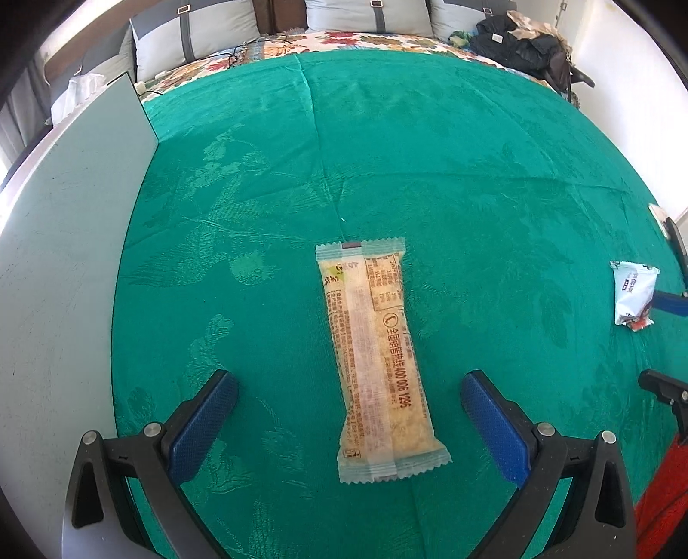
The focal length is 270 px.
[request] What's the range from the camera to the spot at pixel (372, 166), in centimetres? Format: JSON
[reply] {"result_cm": 16.3}
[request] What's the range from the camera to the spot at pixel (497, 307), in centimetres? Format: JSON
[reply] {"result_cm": 12.3}
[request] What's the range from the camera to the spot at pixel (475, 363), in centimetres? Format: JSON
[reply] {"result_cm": 11.2}
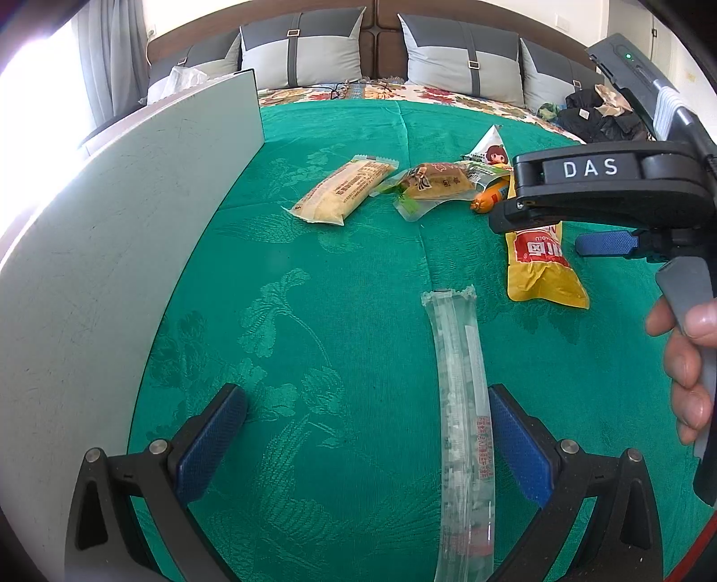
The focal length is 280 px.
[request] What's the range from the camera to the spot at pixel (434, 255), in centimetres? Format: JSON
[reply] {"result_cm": 15.6}
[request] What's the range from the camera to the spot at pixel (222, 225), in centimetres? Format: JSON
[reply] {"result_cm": 17.8}
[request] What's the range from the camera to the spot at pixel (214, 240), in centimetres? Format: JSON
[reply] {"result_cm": 16.8}
